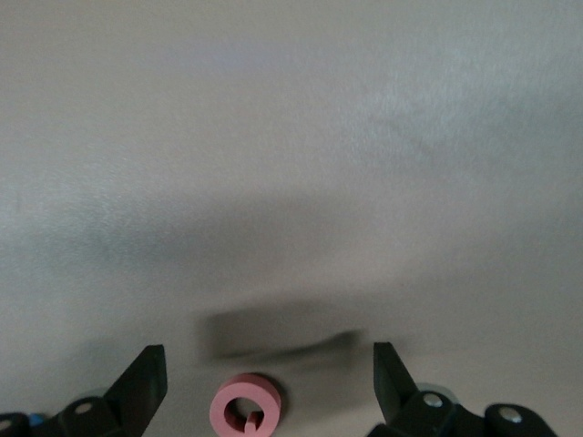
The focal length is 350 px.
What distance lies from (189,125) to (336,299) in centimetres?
10.3

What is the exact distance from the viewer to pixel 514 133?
0.15m

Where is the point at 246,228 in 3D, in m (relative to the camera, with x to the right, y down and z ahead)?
(-0.021, 0.004, 0.160)

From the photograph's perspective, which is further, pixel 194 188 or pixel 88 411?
pixel 194 188

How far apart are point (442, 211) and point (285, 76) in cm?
9.1

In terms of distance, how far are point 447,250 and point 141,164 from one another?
143mm

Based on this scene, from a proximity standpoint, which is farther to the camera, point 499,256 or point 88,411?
point 499,256

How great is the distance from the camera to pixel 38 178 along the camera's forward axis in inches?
6.26

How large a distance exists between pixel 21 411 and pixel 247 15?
0.22 meters

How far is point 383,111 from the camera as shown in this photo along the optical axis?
0.499 feet

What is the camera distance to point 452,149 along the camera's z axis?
0.15 metres

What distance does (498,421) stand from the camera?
9.2 cm

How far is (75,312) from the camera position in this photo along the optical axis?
16.6cm

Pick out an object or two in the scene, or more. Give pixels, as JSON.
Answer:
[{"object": "ring letter", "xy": [245, 407]}]

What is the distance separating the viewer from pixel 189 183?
15.8 cm

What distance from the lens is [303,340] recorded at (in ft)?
0.54

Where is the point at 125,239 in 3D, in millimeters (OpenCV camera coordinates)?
(-77, 9, 162)
